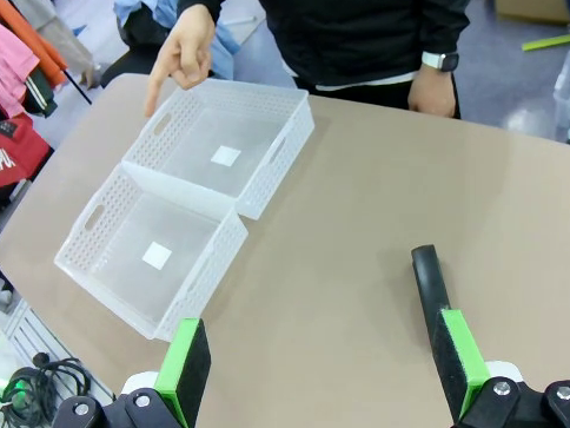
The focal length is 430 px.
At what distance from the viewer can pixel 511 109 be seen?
1.638 meters

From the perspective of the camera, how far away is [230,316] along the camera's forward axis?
1.881 ft

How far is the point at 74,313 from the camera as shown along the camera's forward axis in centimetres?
68.7

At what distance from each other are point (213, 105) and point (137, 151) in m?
0.176

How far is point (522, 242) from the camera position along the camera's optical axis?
470 millimetres

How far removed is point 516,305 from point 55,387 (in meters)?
0.882

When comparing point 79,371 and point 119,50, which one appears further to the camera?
point 119,50

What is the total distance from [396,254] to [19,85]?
1.805 m

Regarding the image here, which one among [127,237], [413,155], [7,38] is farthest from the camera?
[7,38]

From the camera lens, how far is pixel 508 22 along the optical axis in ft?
6.256

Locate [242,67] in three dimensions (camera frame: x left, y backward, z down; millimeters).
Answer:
(269, -2482, -881)

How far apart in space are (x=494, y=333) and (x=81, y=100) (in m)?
3.118

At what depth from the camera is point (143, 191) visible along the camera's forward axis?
76.7cm

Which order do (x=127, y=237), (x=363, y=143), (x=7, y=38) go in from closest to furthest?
1. (x=363, y=143)
2. (x=127, y=237)
3. (x=7, y=38)

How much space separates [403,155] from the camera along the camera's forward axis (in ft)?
1.981

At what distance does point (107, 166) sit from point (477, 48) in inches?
72.46

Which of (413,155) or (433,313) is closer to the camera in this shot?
(433,313)

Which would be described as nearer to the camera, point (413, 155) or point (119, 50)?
point (413, 155)

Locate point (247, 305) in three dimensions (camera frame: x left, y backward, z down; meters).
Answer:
(0.051, -0.573, 0.125)

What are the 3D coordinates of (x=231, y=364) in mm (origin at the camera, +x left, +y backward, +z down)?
(72, -535, 197)

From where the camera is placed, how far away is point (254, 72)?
7.897ft

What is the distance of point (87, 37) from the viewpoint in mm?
3577

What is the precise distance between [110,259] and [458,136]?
61.2 centimetres
